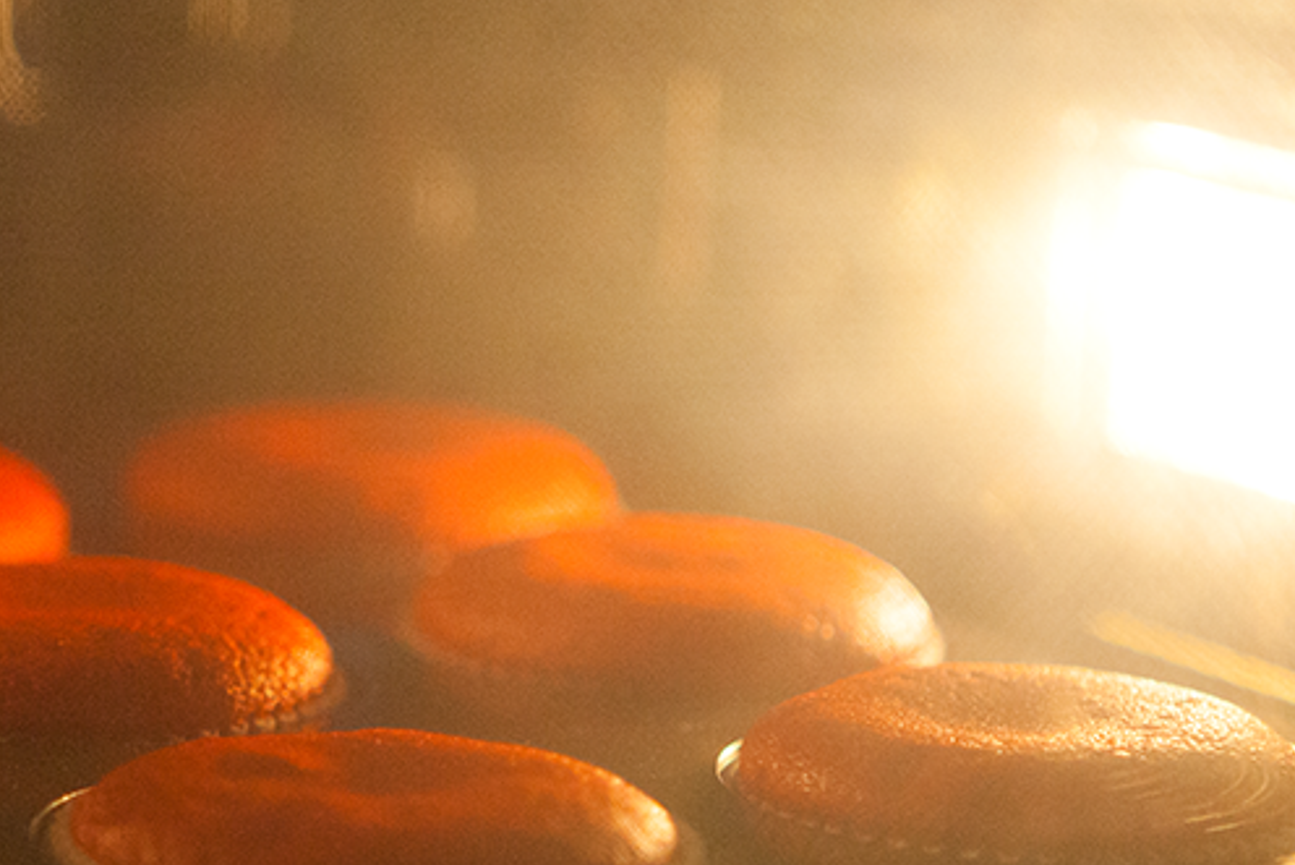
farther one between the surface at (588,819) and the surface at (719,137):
the surface at (719,137)
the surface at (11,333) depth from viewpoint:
0.652 m
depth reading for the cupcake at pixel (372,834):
0.436 m
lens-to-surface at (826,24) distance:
0.607 m
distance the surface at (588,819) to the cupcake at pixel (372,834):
0.026 m
